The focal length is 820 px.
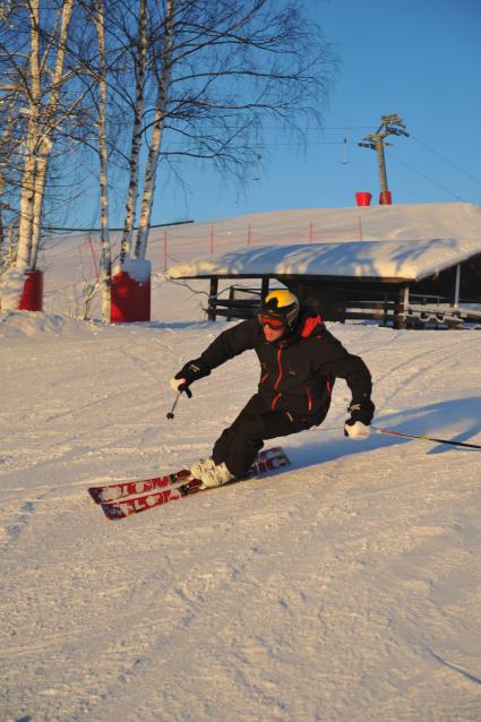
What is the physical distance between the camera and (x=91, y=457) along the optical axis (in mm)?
7129

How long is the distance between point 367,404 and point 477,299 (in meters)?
23.1

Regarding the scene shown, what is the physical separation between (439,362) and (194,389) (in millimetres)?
3570

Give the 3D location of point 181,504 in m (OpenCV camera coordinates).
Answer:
(-0.40, 0.97, 5.52)

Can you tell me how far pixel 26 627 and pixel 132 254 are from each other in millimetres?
14332

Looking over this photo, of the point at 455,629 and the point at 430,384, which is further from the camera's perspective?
the point at 430,384

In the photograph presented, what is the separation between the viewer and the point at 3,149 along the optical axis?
14.0m

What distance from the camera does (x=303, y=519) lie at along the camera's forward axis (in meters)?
4.88

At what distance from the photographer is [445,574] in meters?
3.89

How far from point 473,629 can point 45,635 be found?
70.8 inches

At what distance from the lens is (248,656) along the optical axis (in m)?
3.20

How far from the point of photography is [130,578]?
4.09 meters

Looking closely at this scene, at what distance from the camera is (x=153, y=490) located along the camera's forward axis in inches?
229

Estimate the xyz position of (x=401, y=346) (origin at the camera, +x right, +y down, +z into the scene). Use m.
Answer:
(2.55, -0.22, 12.97)

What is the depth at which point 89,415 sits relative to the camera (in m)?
9.11

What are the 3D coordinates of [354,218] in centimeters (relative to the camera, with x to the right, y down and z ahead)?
(645, -801, 4606)

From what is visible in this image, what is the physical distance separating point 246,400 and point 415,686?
691 cm

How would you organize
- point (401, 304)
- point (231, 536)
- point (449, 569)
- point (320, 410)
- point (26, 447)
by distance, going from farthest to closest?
point (401, 304), point (26, 447), point (320, 410), point (231, 536), point (449, 569)

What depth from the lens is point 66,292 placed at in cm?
3322

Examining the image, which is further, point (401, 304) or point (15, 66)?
point (401, 304)

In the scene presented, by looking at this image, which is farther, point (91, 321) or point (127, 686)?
point (91, 321)

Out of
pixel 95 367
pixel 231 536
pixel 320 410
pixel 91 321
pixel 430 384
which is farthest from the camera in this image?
pixel 91 321

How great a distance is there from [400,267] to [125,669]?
55.5 feet
